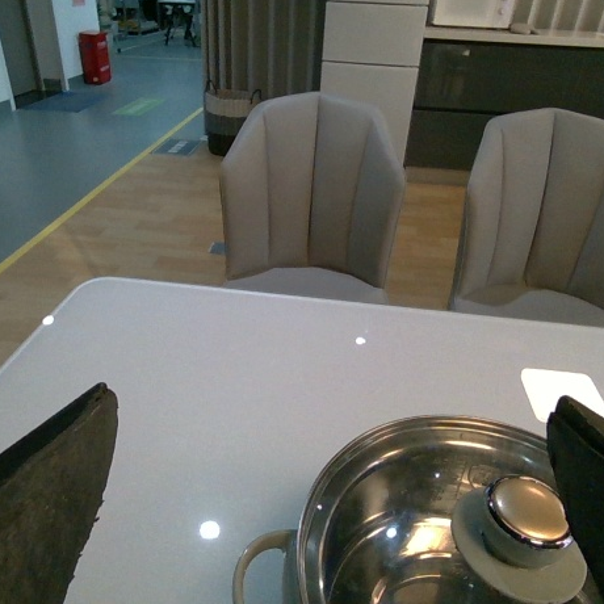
Break down the path from the hand to the pot at (388, 525) into its three gripper-frame parts. Use centimetres.

7.0 right, 27.2 down and 17.3 forward

Q: lateral offset of the knob at (528, 515) from the end effector's fingertips. Use centimetres.

11.6 right

How much do I need to move up or down, in my own frame, to center the gripper on the knob at (528, 515), in centimetres?

15.8 down

From this vantage point, how far off is the knob at (528, 515), in centimetres?

26.3

